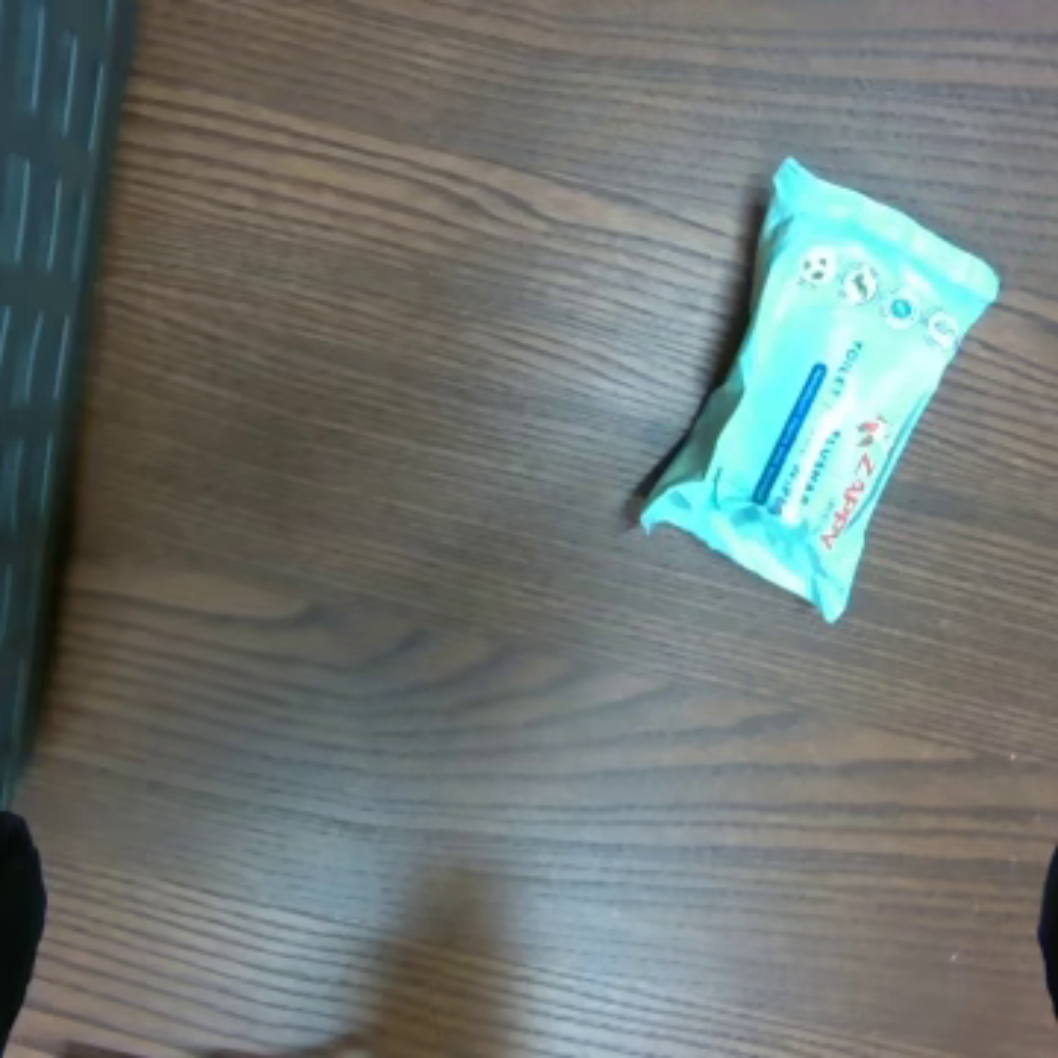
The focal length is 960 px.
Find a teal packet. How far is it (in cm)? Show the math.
Location: (871, 295)
Opposite edges: (729, 558), (897, 211)
Span in the image = sqrt((897 - 729)^2 + (558 - 211)^2) = 386 px
Actual span ≈ 12.4 cm
Depth = focal length * actual span / span in the image = 960 * 12.4 / 386 = 30.8 cm
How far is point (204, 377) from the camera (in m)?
0.33
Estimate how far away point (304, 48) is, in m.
0.32
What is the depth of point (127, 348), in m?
0.33
